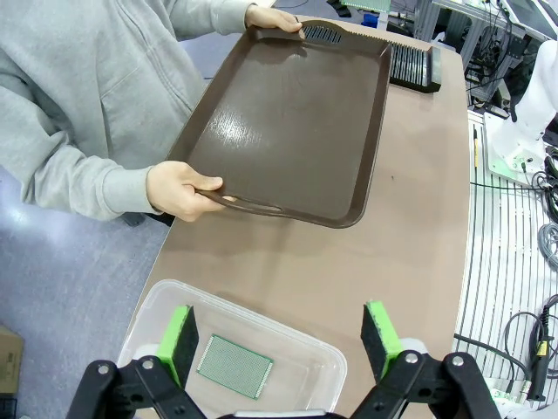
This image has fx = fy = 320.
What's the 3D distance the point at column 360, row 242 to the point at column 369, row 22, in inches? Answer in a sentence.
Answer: As the crow flies, the point at column 360, row 242 to the point at column 369, row 22 is 88.1 inches.
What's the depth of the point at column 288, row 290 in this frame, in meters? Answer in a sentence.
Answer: The z-distance from the camera to the point at column 288, row 290 is 0.556 meters.
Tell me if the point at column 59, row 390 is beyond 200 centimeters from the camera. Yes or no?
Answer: No
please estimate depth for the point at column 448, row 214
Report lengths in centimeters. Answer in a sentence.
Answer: The depth of the point at column 448, row 214 is 59.8 centimeters.
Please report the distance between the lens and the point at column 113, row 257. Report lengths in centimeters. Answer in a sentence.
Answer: The point at column 113, row 257 lies at roughly 147.1 centimeters from the camera.
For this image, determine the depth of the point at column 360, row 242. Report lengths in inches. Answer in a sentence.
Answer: From the lens, the point at column 360, row 242 is about 23.0 inches away.
